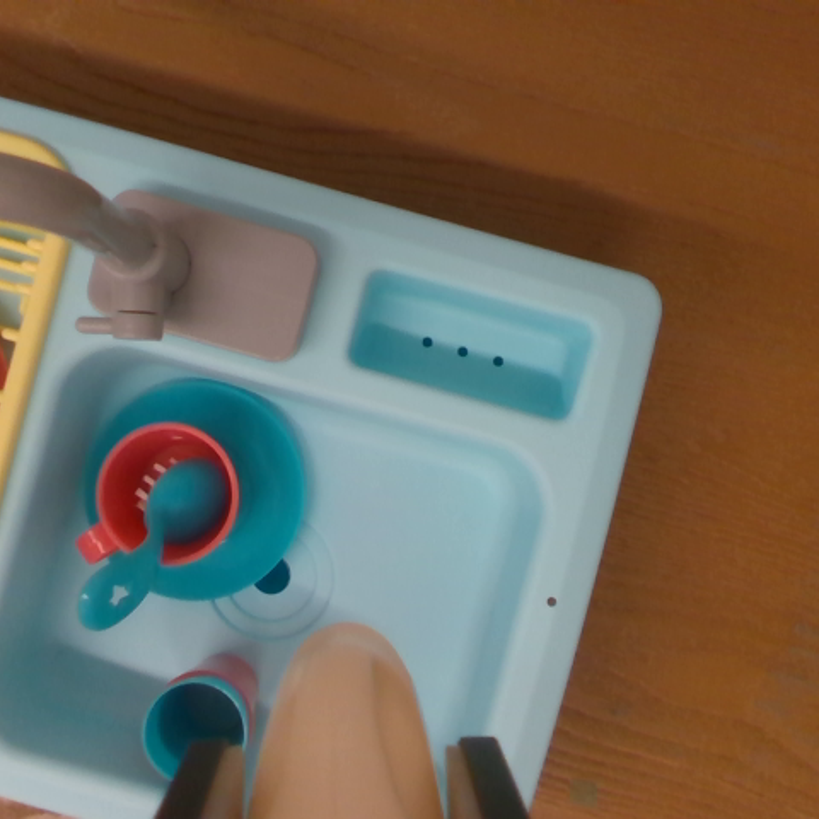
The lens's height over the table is 513 millimeters.
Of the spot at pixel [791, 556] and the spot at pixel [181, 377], the spot at pixel [791, 556] is lower.
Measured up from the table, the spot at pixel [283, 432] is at 49 millimeters.
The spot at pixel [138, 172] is 101 millimeters above the table.
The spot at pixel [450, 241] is 98 millimeters above the table.
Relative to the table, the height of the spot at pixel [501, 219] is 0 millimeters.
